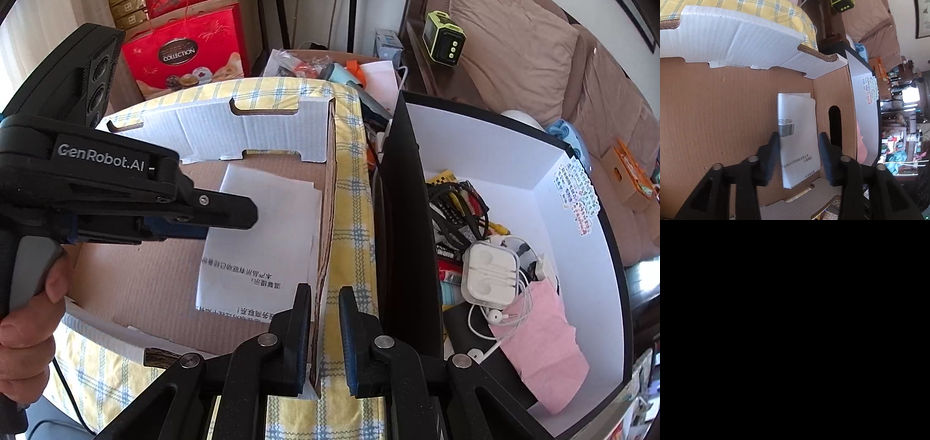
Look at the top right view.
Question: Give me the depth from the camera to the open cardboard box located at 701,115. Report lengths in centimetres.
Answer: 8.3

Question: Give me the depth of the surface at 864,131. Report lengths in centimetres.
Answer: 41.7

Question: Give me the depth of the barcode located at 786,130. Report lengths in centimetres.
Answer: 13.3

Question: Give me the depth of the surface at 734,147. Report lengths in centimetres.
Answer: 10.2

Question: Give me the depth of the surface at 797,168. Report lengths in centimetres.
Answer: 13.6

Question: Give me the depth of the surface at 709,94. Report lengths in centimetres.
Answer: 8.9

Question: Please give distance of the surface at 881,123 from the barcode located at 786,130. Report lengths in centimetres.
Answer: 41.9

